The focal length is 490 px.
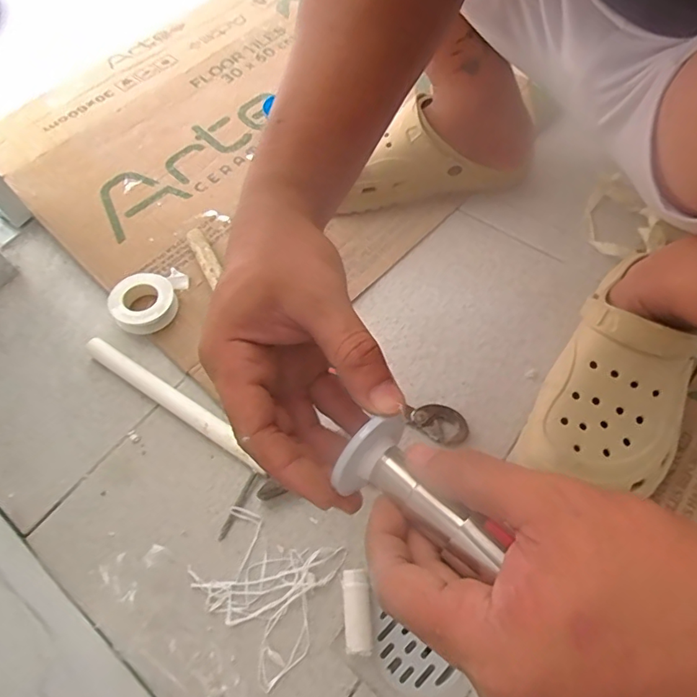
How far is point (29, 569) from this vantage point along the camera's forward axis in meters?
0.417

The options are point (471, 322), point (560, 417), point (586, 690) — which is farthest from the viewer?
point (471, 322)

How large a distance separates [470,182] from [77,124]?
528mm

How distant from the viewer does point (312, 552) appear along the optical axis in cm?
41.6

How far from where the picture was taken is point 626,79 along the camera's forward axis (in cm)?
34.8

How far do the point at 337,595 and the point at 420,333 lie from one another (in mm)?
262

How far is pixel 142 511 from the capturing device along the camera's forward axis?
441 millimetres

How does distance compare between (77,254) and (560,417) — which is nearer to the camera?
(560,417)

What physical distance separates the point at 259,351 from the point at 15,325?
452mm

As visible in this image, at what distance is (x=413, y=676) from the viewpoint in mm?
379

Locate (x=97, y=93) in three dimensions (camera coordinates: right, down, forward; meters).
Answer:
(-0.354, -0.360, 0.691)

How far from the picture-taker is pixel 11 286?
564mm

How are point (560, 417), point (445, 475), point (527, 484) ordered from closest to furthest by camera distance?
point (527, 484)
point (445, 475)
point (560, 417)

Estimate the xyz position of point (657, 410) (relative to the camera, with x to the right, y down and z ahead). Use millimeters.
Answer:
(257, 52, 408)

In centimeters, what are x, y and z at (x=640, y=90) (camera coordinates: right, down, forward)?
(20.4, -18.0, 34.3)

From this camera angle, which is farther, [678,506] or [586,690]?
[678,506]

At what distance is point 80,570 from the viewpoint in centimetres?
42.1

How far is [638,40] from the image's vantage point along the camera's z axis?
1.098ft

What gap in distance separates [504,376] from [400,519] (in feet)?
1.031

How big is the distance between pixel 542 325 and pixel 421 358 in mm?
133

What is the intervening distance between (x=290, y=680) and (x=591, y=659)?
12.30 inches

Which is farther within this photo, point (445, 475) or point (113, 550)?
point (113, 550)

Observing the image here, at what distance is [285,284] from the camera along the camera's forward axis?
0.230 m
